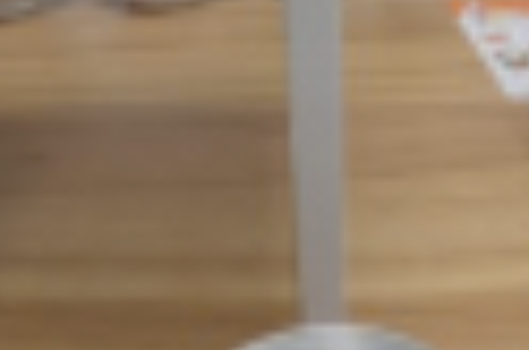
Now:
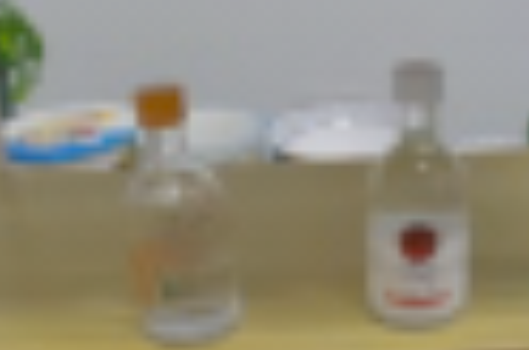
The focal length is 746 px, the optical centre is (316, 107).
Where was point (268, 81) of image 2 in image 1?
out of view
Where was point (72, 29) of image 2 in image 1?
out of view
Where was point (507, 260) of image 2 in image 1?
out of view
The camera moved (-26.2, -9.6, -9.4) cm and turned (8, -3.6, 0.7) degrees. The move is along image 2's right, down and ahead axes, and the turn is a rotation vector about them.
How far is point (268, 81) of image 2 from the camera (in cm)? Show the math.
Match in image 1: out of view, so can't triangulate
Depth ≈ 213.8 cm
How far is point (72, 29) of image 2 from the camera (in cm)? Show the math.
Match in image 1: out of view, so can't triangulate
Depth ≈ 208.5 cm
